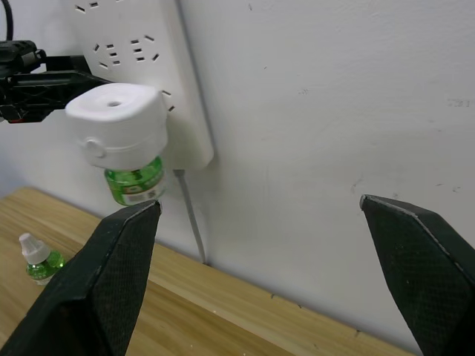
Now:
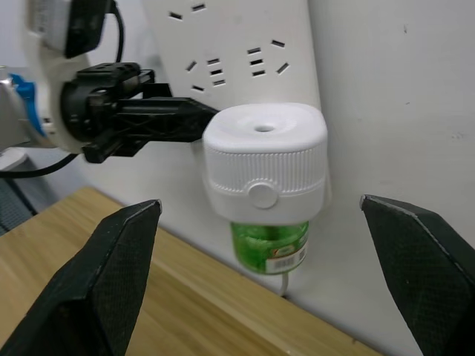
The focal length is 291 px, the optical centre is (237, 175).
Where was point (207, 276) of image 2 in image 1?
hidden
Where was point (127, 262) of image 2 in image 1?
on the gripper
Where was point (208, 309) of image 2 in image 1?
hidden
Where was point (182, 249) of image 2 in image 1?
hidden
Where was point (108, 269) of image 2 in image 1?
on the gripper
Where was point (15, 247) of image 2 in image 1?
out of view
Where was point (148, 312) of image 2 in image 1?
hidden
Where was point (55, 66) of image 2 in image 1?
out of view
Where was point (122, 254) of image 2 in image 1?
on the gripper
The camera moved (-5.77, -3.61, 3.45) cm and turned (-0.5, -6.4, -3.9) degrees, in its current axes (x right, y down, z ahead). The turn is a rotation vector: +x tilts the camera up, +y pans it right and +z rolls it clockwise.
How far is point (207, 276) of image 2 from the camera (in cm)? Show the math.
In image 1: hidden, so can't triangulate
Depth by eye ≈ 43.6 cm
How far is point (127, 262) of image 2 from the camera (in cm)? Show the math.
In image 1: it moves with the camera, so can't triangulate
Depth by eye ≈ 7.4 cm
